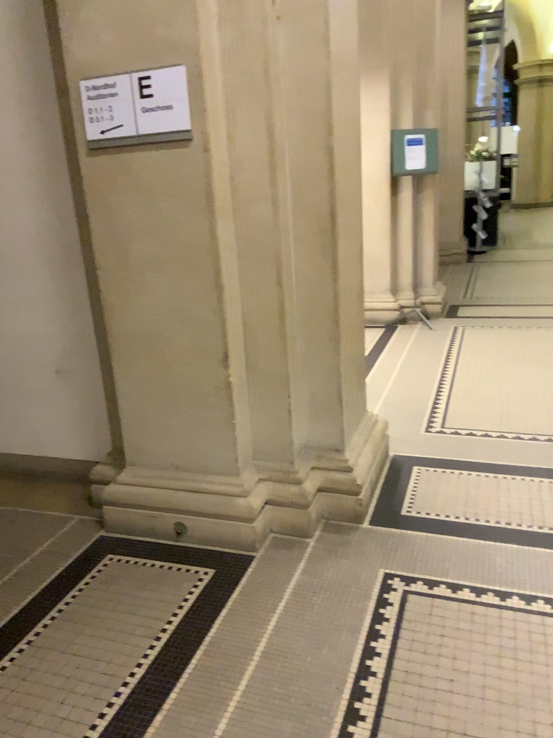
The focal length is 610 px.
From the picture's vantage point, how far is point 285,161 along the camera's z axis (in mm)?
2293

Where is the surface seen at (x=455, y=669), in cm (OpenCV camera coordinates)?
(53, 91, 180)

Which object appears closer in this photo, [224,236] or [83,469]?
[224,236]

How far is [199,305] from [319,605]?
1.17 m

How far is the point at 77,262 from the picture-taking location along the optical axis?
111 inches

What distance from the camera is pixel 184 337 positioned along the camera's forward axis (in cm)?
239

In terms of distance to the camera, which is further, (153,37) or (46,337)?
(46,337)

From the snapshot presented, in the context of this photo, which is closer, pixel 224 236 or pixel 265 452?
pixel 224 236

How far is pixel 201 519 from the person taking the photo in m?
2.51

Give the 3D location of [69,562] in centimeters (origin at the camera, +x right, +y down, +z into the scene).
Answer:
(-83, 81, 244)

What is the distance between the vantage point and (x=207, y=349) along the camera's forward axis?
2375 millimetres

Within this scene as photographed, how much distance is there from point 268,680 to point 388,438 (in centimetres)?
180

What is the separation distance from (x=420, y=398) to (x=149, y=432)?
6.74 ft

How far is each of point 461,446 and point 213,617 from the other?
1734 mm

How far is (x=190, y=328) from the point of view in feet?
7.77

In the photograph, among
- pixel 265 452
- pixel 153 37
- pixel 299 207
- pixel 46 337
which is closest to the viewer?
pixel 153 37

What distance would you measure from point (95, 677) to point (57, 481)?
1462 mm

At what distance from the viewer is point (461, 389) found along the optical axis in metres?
4.11

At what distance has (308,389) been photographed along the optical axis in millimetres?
2594

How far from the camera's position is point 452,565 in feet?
7.49

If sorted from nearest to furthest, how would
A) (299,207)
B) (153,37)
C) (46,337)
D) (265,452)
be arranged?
(153,37) < (299,207) < (265,452) < (46,337)

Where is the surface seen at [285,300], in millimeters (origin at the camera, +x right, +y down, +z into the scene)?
(39, -243, 2420)

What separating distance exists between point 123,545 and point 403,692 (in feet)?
4.27
